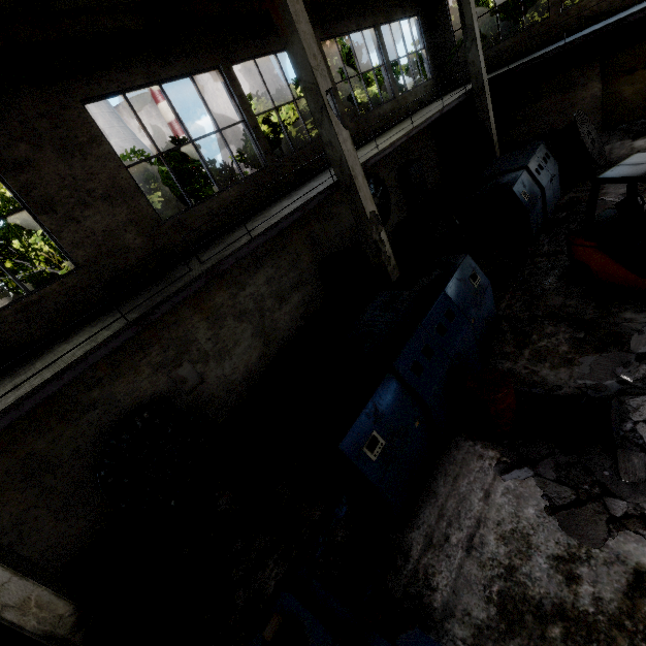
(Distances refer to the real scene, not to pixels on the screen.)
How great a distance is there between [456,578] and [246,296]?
24.9ft

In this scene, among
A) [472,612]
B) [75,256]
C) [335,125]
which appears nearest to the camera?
[472,612]

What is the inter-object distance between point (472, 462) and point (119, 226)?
26.9ft

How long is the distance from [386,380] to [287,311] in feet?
19.2

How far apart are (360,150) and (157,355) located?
967cm

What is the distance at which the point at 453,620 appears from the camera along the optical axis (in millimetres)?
3860

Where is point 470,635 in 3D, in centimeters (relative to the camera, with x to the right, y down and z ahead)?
(165, 350, 371)

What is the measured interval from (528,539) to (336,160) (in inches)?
309

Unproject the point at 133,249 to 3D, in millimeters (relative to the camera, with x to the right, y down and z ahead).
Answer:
(-4184, -1635, 7296)

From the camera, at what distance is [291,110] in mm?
17680

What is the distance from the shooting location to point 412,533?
480cm

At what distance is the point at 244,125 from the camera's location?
9.34 meters

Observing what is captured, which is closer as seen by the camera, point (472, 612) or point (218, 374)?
point (472, 612)

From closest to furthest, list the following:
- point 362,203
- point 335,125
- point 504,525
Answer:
1. point 504,525
2. point 335,125
3. point 362,203

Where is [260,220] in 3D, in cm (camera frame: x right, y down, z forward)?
(-153, -252, 808)

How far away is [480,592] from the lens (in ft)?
13.0

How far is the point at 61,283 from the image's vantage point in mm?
6433

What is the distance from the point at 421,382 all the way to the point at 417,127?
31.1ft

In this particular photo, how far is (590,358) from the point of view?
5856 millimetres

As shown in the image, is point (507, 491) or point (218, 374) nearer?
point (507, 491)

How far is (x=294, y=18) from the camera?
21.1ft

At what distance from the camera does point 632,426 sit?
4.45 metres

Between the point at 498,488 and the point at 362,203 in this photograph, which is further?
the point at 362,203
